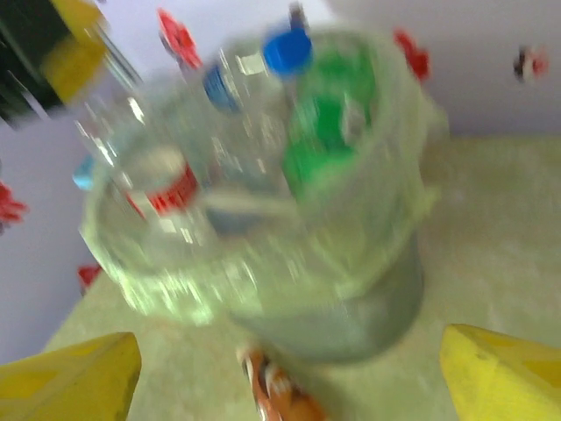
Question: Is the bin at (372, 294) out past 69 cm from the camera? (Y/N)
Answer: N

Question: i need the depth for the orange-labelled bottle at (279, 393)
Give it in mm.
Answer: ~359 mm

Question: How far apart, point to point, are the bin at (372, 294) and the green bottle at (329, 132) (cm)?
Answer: ~15.5 cm

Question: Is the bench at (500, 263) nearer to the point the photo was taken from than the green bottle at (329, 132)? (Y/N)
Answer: N

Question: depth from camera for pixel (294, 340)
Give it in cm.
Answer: ~34.3 cm

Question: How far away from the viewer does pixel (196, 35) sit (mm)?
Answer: ~621 mm

